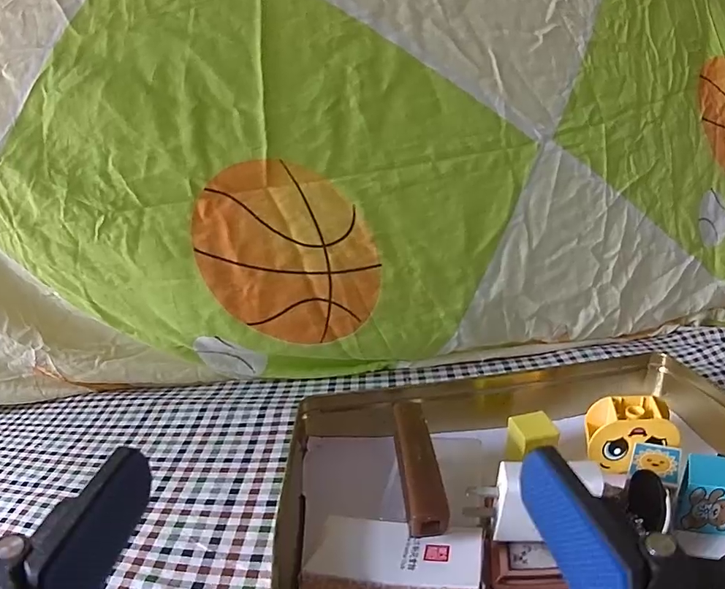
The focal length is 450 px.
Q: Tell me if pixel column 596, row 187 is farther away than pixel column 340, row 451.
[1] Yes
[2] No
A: [1] Yes
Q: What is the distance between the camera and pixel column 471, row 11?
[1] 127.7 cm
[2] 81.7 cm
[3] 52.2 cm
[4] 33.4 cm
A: [4] 33.4 cm
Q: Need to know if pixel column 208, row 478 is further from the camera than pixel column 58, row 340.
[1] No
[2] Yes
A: [1] No
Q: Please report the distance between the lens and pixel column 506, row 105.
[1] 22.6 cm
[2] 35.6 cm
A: [2] 35.6 cm
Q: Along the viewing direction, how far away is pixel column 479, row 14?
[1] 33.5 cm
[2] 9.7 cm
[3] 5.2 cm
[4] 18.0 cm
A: [1] 33.5 cm
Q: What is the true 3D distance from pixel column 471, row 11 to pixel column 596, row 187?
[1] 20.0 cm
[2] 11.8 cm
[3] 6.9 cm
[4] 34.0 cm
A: [1] 20.0 cm
